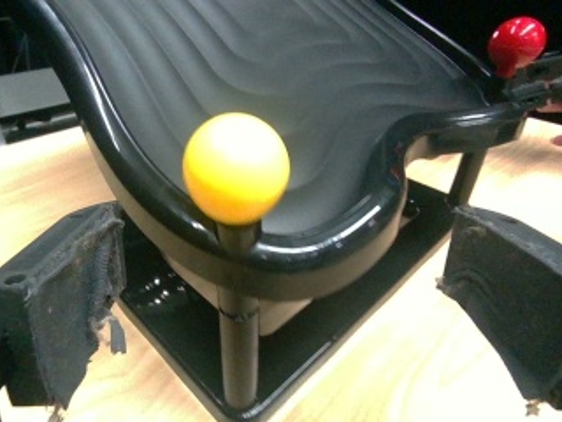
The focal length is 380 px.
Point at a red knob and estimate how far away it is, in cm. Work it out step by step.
Position in the image: (517, 44)
Endpoints: (501, 25), (529, 63)
Span in the image = sqrt((529 - 501)^2 + (63 - 25)^2) = 47 px
Real span: about 3.1 cm
Distance from the camera = focal length * real span / span in the image = 380 * 3.1 / 47 = 25.1 cm
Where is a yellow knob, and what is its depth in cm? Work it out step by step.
Position in the image: (234, 160)
Endpoints: (197, 129), (273, 205)
Span in the image = sqrt((273 - 197)^2 + (205 - 129)^2) = 107 px
Real span: about 3.0 cm
Distance from the camera = focal length * real span / span in the image = 380 * 3.0 / 107 = 10.7 cm
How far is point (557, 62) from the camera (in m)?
0.372
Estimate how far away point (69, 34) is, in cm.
15.5
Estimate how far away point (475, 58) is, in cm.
27.5
